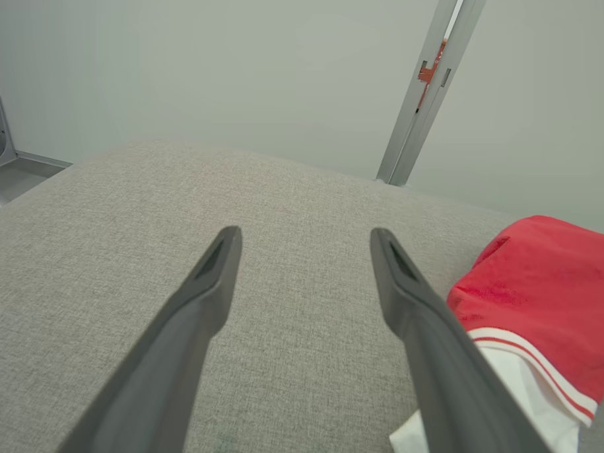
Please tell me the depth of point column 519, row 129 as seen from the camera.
659mm from the camera.
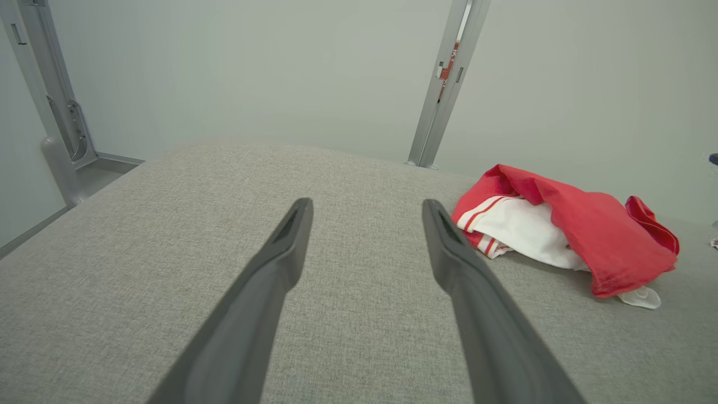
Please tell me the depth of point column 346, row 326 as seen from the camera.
196mm from the camera.
